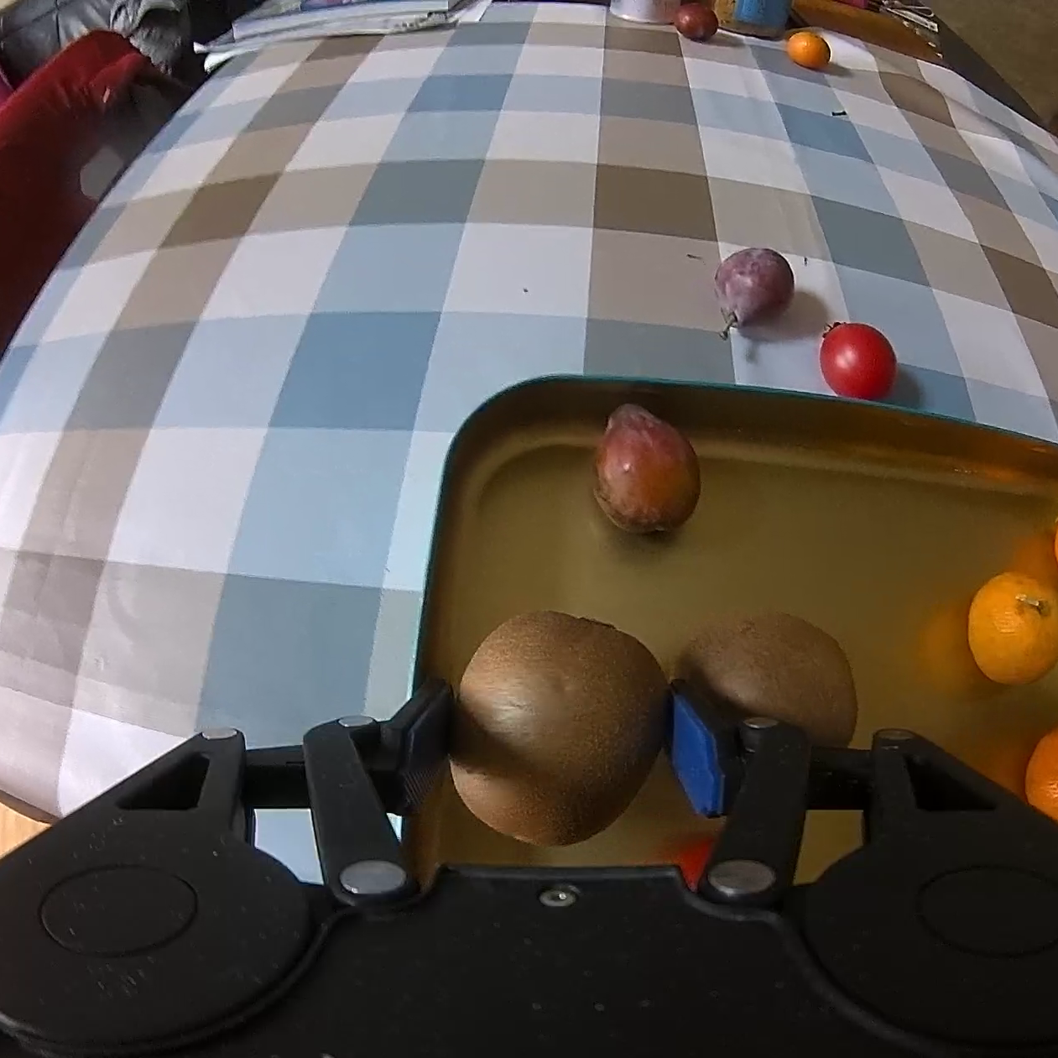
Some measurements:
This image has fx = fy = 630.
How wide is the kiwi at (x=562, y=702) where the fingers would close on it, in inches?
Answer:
1.8 in.
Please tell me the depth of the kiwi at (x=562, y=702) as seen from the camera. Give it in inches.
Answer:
5.0 in.
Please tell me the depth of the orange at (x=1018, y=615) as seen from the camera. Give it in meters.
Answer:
0.180 m.
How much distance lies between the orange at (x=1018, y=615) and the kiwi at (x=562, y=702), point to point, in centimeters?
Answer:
17.2 cm.
